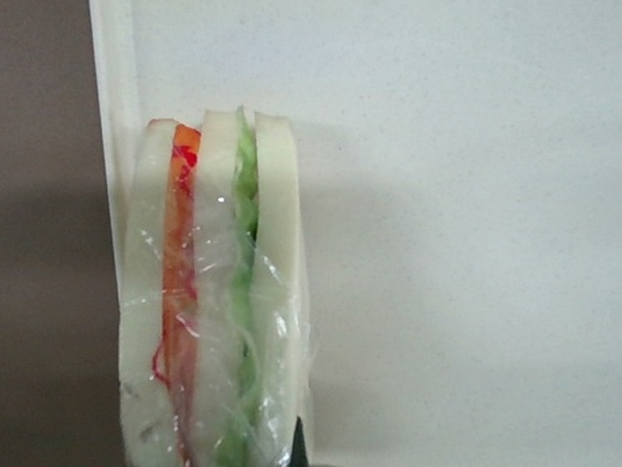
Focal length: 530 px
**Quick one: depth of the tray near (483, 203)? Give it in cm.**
roughly 20cm

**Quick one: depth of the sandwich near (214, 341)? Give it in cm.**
roughly 12cm

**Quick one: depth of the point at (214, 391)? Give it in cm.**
roughly 12cm

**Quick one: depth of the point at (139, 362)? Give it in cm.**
roughly 12cm

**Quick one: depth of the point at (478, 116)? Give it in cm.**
roughly 19cm

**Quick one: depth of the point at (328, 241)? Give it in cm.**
roughly 20cm

